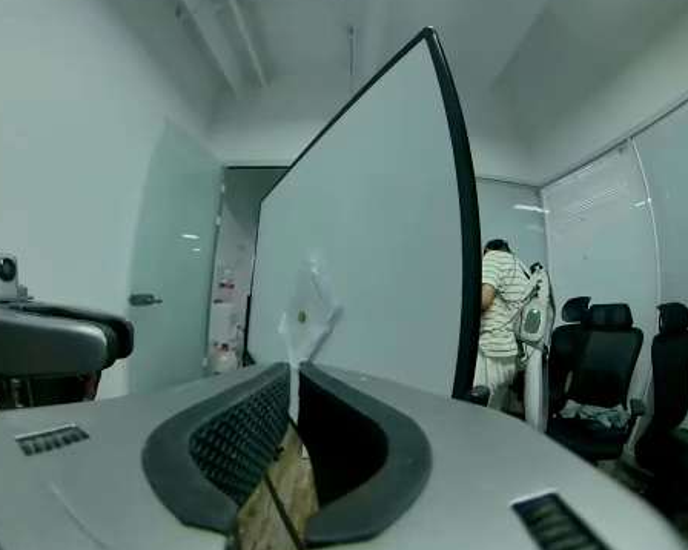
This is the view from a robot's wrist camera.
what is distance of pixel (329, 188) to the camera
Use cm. I'd estimate 54.4 centimeters.
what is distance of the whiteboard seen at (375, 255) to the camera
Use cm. I'd estimate 39.2 centimeters.
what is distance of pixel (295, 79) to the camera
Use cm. I'd estimate 197.0 centimeters.
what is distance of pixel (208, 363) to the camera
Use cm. I'd estimate 190.5 centimeters.
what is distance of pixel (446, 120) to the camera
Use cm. I'd estimate 27.7 centimeters.
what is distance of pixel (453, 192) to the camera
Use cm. I'd estimate 27.6 centimeters.
